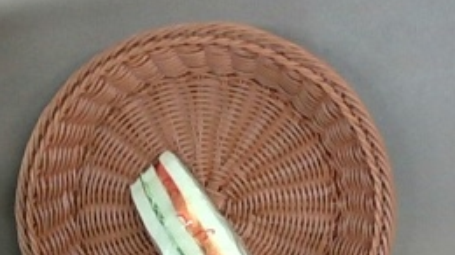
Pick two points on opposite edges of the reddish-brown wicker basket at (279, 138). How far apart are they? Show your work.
True size: about 29.2 cm
Edges: (16, 207), (394, 207)
Apparent size = 394 - 16 = 378 px
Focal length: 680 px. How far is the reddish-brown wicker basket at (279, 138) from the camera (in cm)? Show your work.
Depth = focal length * true size / apparent size = 680 * 29.2 / 378 = 52.5 cm
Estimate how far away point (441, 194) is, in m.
0.577
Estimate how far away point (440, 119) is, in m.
0.568
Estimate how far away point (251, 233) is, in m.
0.568
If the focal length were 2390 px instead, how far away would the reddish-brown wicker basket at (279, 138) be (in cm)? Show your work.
Depth = focal length * true size / apparent size = 2390 * 29.2 / 378 = 184.6 cm
